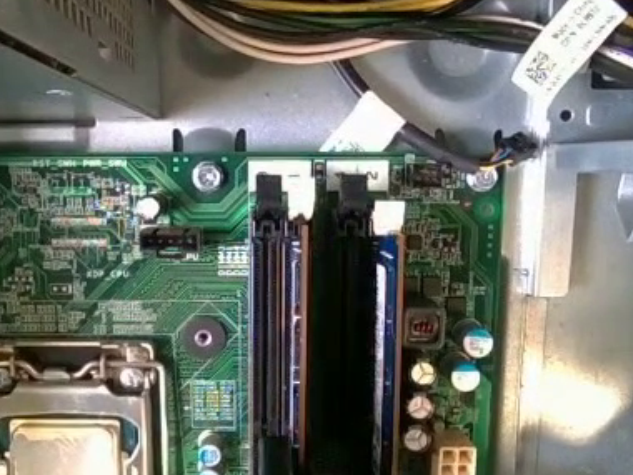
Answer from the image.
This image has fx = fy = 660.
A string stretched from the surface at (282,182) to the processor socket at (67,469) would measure ten centimetres.
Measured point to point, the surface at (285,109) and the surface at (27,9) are twelve centimetres apart.
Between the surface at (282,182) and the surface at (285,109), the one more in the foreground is the surface at (282,182).
